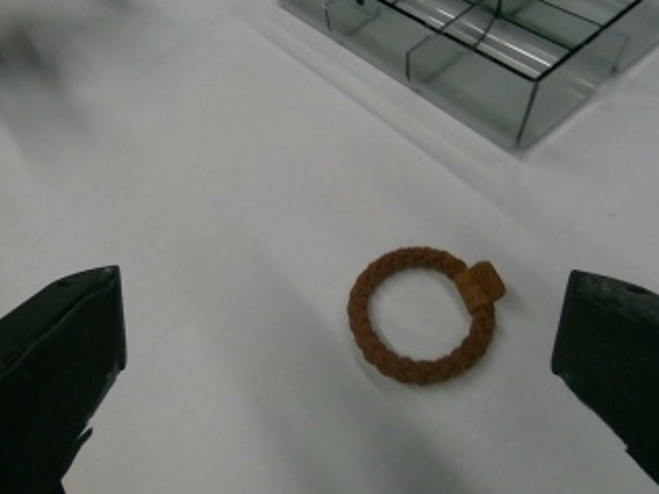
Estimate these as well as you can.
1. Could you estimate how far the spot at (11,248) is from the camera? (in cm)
21.7 centimetres
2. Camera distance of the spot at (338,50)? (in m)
0.250 metres
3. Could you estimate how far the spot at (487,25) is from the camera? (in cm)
23.5 centimetres
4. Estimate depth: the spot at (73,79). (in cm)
27.8 centimetres
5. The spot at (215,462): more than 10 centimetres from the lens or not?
yes
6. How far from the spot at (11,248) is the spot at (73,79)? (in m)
0.126 metres
